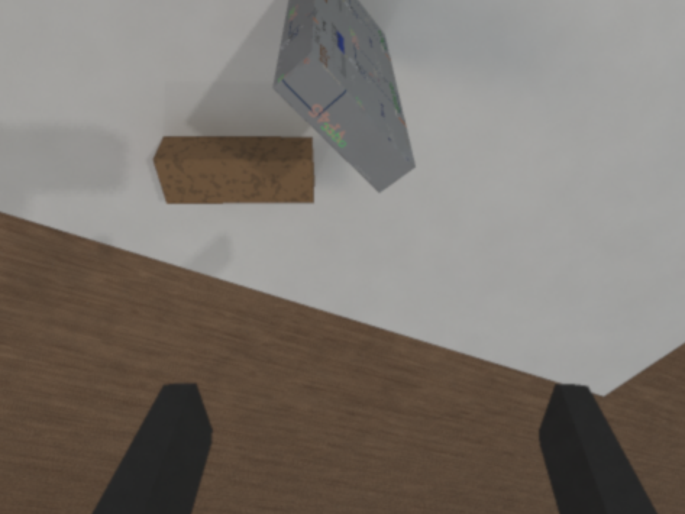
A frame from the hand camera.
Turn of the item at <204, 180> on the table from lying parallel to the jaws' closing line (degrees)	2 deg
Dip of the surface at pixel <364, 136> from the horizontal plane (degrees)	0 deg
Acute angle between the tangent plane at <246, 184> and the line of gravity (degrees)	90 deg
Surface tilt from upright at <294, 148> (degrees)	0 deg
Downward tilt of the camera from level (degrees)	48 deg
